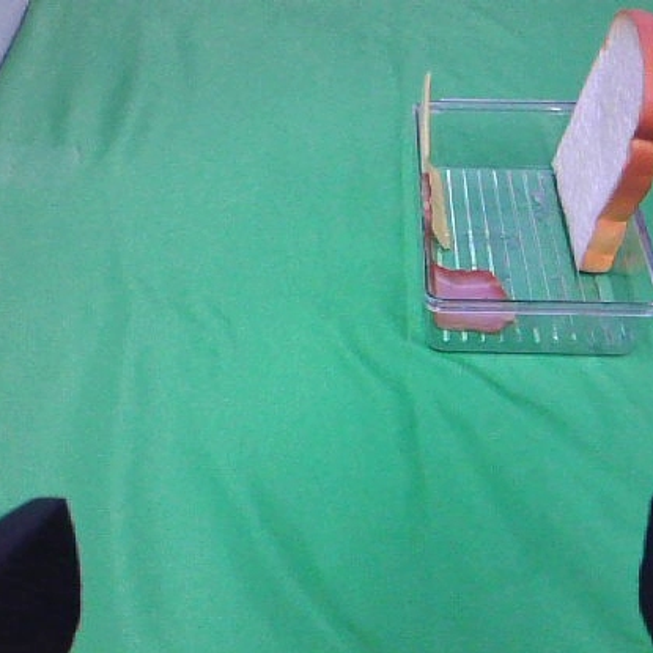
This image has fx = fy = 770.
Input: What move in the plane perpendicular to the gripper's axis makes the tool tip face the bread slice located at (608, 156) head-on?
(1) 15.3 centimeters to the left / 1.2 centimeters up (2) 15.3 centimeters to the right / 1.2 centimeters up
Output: 2
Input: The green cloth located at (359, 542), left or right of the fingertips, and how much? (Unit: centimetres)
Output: 0.4 centimeters to the right
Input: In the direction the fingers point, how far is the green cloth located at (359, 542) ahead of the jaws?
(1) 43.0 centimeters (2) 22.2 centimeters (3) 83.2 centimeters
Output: 2
